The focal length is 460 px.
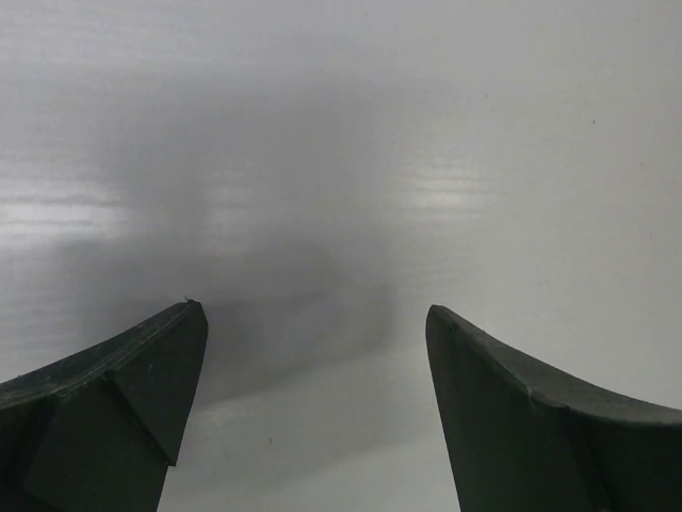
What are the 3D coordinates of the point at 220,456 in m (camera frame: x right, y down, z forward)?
(-0.043, 0.071, 0.161)

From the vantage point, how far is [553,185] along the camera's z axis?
199mm

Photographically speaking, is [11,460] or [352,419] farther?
[352,419]

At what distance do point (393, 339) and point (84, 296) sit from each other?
0.110 meters

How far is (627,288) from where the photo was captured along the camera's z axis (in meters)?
0.222

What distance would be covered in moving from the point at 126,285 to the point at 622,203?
0.697 ft

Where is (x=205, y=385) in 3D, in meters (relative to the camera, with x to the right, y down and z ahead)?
(-0.047, 0.044, 0.157)

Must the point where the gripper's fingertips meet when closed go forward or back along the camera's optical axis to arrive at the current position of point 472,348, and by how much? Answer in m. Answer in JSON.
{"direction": "back", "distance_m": 0.047}

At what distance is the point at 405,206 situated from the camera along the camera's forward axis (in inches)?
6.91

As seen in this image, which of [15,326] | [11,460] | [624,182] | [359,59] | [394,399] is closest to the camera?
[11,460]

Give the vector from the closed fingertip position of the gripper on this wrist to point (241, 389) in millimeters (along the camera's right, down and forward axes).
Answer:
(-26, 29, 12)

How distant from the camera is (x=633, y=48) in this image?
0.676ft

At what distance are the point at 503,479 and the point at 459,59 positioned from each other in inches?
5.86

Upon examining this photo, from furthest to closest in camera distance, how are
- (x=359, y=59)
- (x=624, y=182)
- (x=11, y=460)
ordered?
(x=624, y=182), (x=359, y=59), (x=11, y=460)

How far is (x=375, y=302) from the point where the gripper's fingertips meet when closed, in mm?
35

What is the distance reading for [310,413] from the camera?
0.172 meters

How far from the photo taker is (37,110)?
0.130 metres

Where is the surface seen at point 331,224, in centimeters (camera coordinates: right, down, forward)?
(-0.3, -1.1, 16.6)

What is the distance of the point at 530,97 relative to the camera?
0.623 ft

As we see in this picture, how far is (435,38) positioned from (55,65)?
0.416ft

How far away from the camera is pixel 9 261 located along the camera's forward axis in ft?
0.432

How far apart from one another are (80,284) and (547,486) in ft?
0.440

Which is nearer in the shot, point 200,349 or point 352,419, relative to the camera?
point 200,349

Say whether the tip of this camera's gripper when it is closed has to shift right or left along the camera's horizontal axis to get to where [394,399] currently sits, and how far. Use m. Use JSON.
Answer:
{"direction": "right", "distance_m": 0.030}

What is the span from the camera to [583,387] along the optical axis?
8.2 centimetres

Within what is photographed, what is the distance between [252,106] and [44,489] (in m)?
0.120

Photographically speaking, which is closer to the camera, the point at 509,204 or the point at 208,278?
the point at 208,278
